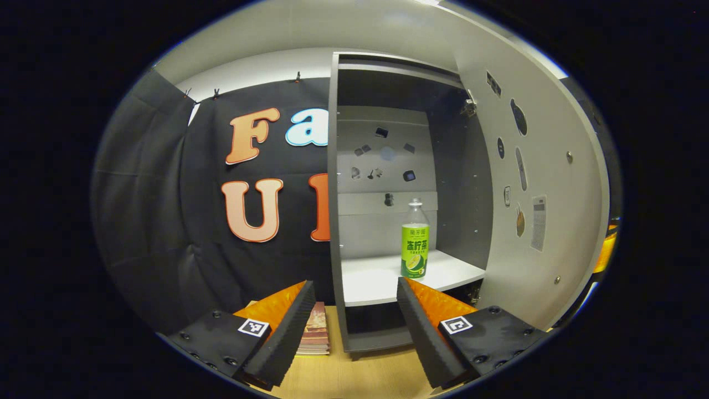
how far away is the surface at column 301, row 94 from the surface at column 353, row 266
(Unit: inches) Approximately 35.1 inches
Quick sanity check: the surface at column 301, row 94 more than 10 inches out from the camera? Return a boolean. True
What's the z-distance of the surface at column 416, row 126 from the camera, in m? Approximately 0.595 meters
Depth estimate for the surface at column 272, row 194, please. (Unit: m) Approximately 0.661 meters
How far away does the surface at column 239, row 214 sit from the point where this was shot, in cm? Approximately 65.8 centimeters
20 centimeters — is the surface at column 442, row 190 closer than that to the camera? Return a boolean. False
